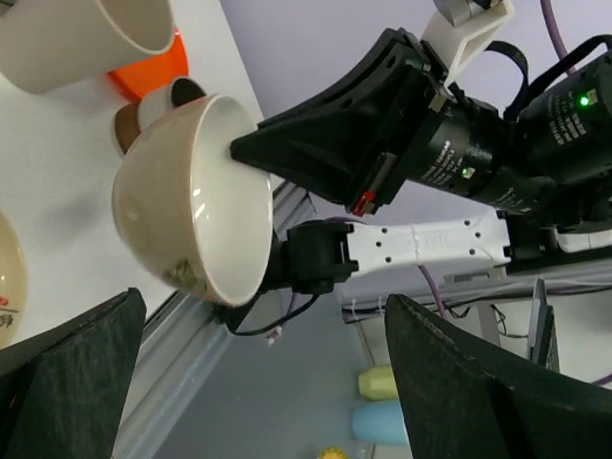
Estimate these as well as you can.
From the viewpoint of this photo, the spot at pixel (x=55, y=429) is 8.9 cm away.
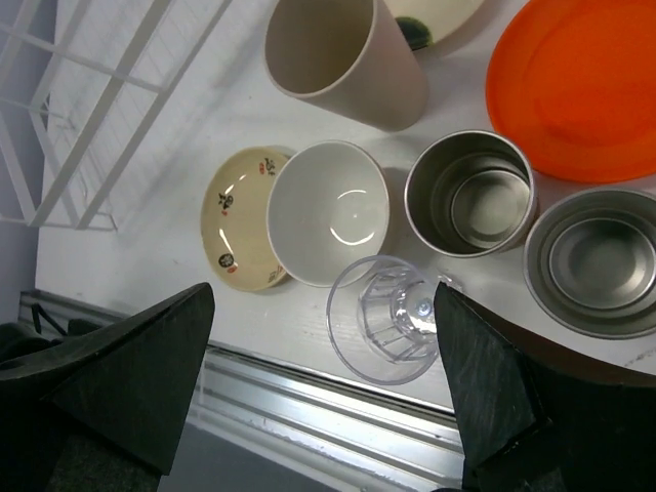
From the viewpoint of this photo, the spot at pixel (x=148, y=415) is 9.9 cm away.
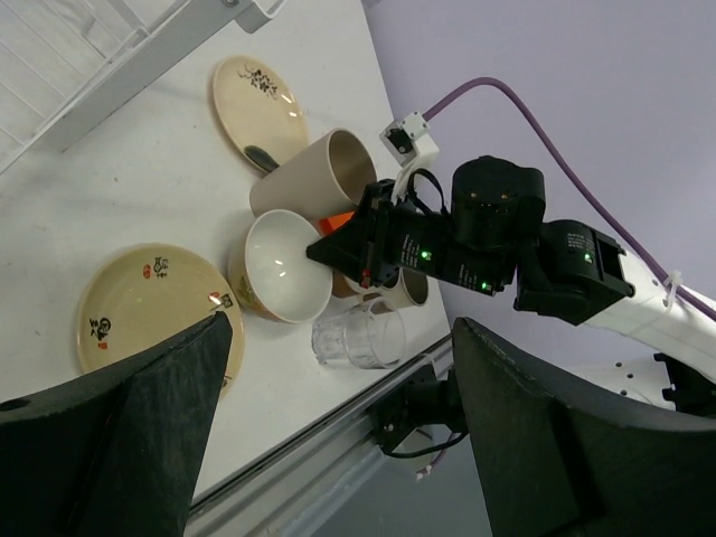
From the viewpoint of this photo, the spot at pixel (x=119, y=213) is 37.1 cm away.
